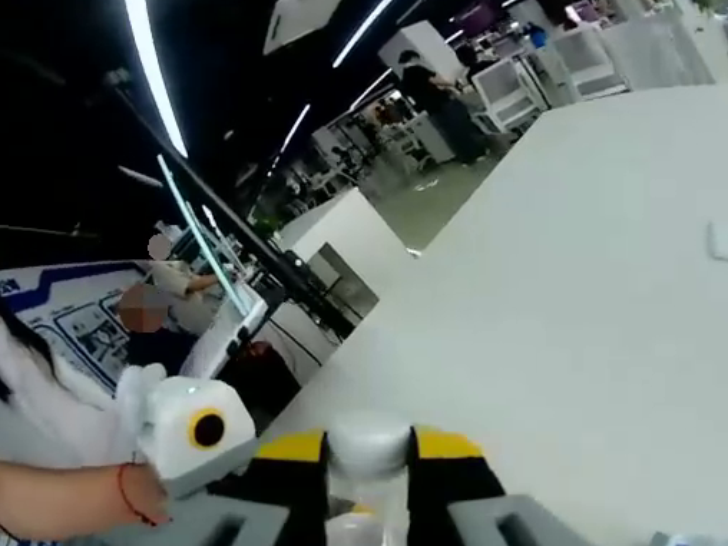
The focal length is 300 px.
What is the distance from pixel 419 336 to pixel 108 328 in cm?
318.4

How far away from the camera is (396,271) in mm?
2079

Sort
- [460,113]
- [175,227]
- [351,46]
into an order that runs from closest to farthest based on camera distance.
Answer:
1. [460,113]
2. [175,227]
3. [351,46]

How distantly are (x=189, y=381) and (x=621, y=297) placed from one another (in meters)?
0.343

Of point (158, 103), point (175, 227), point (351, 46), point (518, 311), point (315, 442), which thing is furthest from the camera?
point (351, 46)

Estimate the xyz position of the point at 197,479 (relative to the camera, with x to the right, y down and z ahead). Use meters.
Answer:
(-0.102, 0.121, 0.128)

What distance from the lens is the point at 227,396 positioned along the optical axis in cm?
15.7

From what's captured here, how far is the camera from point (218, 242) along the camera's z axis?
4.236 metres

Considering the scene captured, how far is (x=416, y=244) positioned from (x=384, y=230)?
23.92 inches

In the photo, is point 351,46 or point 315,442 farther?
point 351,46

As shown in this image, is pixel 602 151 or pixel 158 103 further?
pixel 158 103

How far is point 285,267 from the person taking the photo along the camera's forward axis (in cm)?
54.3

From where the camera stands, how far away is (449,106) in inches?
112.88

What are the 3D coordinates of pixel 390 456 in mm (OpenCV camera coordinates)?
(10, 68, 97)

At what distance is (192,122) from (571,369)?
14.307ft

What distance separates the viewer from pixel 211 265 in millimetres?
339

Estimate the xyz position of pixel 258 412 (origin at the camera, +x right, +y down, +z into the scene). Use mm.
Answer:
(-530, 685, 1320)

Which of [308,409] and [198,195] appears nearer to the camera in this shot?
[308,409]

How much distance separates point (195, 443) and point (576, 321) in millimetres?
303

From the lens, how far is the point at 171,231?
3.709m

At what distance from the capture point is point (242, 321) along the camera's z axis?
361mm

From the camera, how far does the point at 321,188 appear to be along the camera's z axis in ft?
17.588

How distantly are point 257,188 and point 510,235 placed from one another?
5.382 metres
